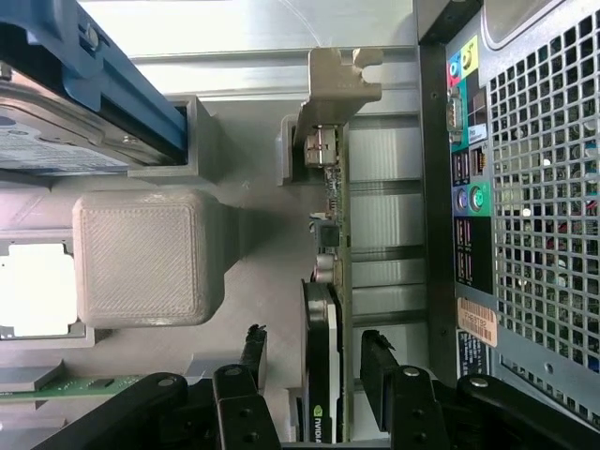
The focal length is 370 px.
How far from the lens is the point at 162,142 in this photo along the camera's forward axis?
0.15 m

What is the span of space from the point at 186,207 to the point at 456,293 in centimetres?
17.9

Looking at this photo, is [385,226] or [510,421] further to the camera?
[385,226]

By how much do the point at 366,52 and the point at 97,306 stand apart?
8.6cm

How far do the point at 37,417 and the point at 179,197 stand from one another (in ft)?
0.72

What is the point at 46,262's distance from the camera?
19.6 centimetres

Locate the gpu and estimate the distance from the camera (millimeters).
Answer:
[325, 300], 144 millimeters

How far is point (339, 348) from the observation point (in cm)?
14.1

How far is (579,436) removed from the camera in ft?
0.24

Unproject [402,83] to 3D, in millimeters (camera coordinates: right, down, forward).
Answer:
(62, -88, 221)

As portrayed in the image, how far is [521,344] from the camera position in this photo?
15.2cm

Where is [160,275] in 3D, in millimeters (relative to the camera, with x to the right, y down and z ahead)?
(-28, 9, 74)

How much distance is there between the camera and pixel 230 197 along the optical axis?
0.704 ft

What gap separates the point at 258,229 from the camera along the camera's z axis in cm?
21.6

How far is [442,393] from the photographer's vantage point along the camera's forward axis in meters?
0.10

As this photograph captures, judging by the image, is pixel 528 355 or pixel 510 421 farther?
pixel 528 355

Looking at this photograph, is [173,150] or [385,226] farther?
[385,226]
